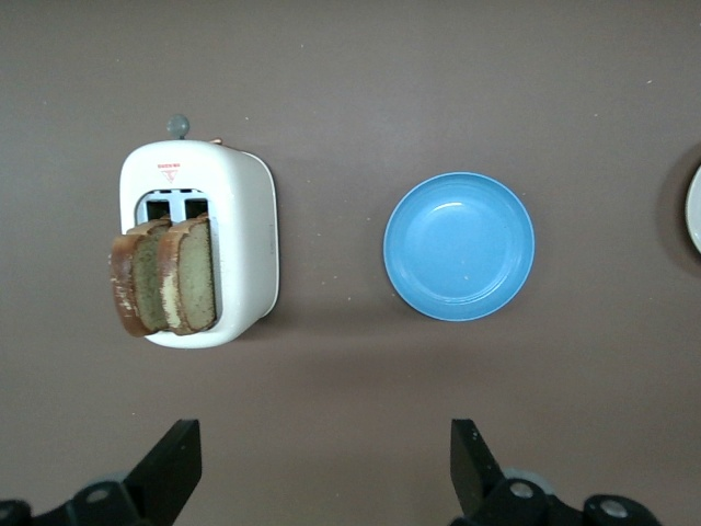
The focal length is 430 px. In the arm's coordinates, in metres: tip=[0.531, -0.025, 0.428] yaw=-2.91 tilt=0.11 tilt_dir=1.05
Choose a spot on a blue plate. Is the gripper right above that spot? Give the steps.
Blue plate: at (458, 236)
Going straight down, the gripper lands at: (370, 259)
Error right in the picture ≈ 0.119 m
Error up in the picture ≈ 0.031 m
Picture right, in the arm's axes = (cos(yaw), sin(yaw)) = (cos(-2.91), sin(-2.91)) = (-0.973, -0.230)
Picture up, in the arm's axes = (-sin(yaw), cos(yaw)) = (0.230, -0.973)
Move = error right * picture right + error up * picture up = 0.119 * (-0.973, -0.230) + 0.031 * (0.230, -0.973) = (-0.109, -0.058) m
Goal = tip + move = (0.531, -0.025) + (-0.109, -0.058) = (0.422, -0.083) m
Length of the move = sqrt((-0.109)^2 + (-0.058)^2) = 0.123 m
Lined up (within 0.02 m)? 0.123 >= 0.02, so no
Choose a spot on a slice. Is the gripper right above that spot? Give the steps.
Slice: at (135, 249)
Going straight down, the gripper lands at: (370, 259)
Error right in the picture ≈ -0.202 m
Error up in the picture ≈ 0.045 m
Picture right, in the arm's axes = (cos(yaw), sin(yaw)) = (cos(-2.91), sin(-2.91)) = (-0.973, -0.230)
Picture up, in the arm's axes = (-sin(yaw), cos(yaw)) = (0.230, -0.973)
Move = error right * picture right + error up * picture up = -0.202 * (-0.973, -0.230) + 0.045 * (0.230, -0.973) = (0.207, 0.003) m
Goal = tip + move = (0.531, -0.025) + (0.207, 0.003) = (0.738, -0.022) m
Length of the move = sqrt(0.207^2 + 0.003^2) = 0.207 m
Lined up (within 0.02 m)? 0.207 >= 0.02, so no
